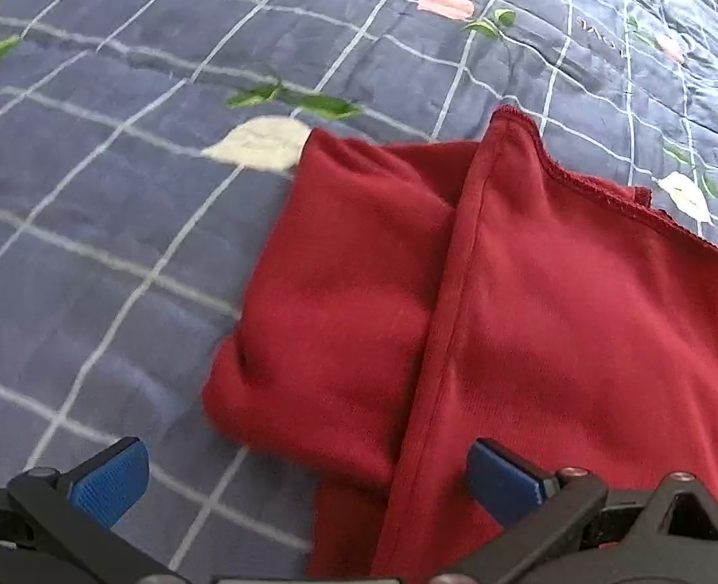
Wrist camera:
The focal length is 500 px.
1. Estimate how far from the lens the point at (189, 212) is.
20.6 cm
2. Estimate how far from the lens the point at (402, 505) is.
14.1 cm
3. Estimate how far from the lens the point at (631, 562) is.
6.0 cm
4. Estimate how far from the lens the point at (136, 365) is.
17.4 cm
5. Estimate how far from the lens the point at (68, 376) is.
16.6 cm
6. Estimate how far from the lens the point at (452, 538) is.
14.2 cm
